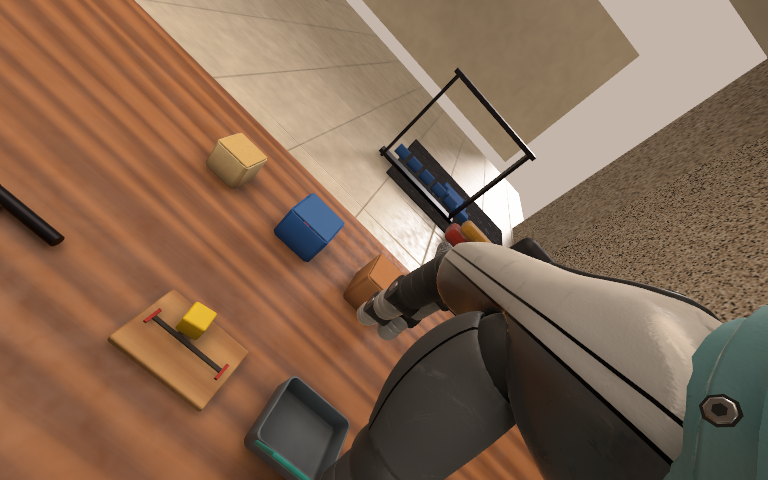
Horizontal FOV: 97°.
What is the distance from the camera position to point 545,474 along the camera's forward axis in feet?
0.205

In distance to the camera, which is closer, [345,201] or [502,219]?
[345,201]

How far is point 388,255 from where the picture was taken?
2.807 feet

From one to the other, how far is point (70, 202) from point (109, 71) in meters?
0.302

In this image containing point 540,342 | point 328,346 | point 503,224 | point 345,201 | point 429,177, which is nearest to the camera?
point 540,342

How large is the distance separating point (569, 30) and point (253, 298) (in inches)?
320.22

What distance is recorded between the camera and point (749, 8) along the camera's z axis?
3.083m

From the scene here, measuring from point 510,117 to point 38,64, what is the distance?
8.052m

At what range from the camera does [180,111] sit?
0.647 metres

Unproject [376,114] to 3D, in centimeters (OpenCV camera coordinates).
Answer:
(-8.1, -136.3, 368.4)

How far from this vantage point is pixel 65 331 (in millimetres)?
354

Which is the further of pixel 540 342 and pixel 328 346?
pixel 328 346

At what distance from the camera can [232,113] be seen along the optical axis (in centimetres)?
75.2

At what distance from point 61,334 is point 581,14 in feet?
27.497

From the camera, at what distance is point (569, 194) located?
170.11 inches

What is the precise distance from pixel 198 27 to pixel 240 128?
212.4 cm

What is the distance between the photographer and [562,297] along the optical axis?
0.071m

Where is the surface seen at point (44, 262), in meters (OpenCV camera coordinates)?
(-0.375, 0.025, 0.375)

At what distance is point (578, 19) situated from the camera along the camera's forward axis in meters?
6.365

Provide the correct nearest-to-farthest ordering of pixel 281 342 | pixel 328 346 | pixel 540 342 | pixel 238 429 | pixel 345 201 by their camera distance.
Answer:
pixel 540 342 < pixel 238 429 < pixel 281 342 < pixel 328 346 < pixel 345 201

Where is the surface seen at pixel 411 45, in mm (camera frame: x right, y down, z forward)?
(593, -4194, 7312)

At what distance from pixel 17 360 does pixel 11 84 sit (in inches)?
15.29

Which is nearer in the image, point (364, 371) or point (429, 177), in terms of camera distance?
point (364, 371)
